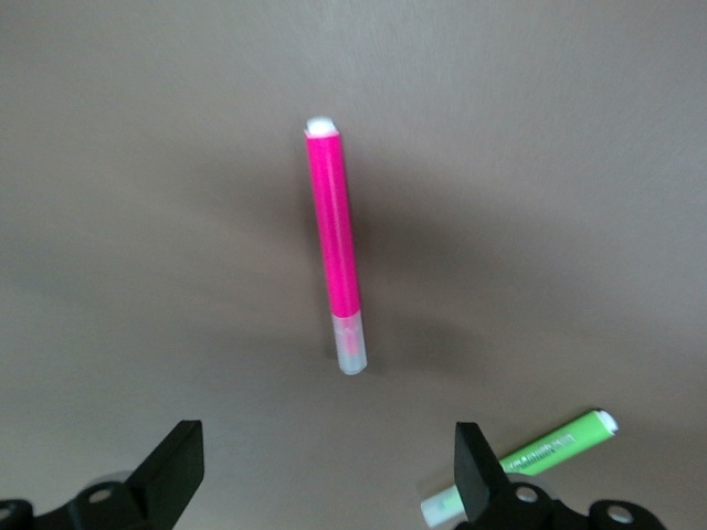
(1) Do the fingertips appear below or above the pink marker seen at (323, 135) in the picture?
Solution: below
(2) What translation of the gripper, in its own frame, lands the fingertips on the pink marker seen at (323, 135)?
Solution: 0.005 m to the left, then 0.119 m up, then 0.036 m forward
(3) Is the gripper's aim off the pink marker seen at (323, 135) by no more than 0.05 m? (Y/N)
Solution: N
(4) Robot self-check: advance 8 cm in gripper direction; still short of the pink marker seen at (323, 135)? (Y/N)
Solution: N
